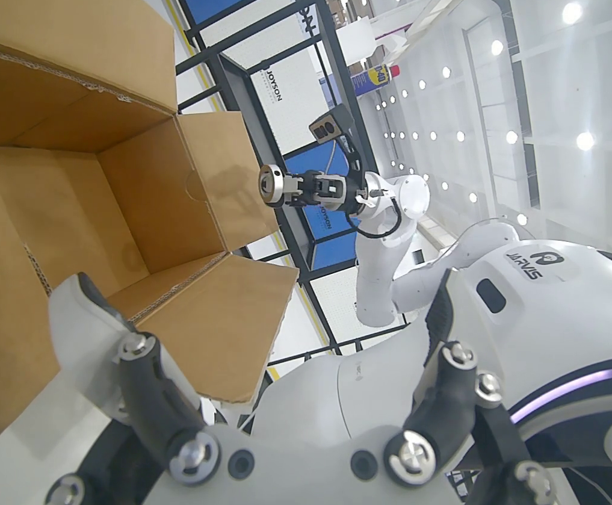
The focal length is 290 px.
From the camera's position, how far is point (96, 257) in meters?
0.403

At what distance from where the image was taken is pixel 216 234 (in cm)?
48.1

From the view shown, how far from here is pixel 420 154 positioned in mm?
6516

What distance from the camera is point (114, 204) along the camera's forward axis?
1.545 ft

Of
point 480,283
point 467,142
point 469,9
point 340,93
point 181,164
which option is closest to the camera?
point 480,283

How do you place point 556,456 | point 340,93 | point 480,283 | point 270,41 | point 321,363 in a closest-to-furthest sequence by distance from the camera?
point 556,456 → point 480,283 → point 321,363 → point 340,93 → point 270,41

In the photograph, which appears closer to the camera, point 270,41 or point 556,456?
point 556,456

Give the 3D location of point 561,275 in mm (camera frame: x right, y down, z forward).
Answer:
(293, 26, 315)

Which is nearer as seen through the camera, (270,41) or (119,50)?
(119,50)

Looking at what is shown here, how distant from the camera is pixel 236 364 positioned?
8.78 inches

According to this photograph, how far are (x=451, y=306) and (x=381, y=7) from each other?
6483mm

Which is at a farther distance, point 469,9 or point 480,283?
point 469,9

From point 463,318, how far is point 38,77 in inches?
14.89

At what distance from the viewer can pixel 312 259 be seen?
1.196 m

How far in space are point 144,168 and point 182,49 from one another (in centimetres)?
285.2

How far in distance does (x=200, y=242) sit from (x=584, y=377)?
521 mm

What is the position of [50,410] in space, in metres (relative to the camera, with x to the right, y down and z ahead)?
(-0.284, 0.175, 0.294)

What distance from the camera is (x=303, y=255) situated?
1082 mm

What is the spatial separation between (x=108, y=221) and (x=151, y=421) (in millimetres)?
481

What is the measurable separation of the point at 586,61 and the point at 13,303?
526.3 cm

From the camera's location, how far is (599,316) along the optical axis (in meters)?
0.267

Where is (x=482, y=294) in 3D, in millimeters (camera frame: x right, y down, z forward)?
(242, 57, 385)

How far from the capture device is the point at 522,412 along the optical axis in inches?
11.46
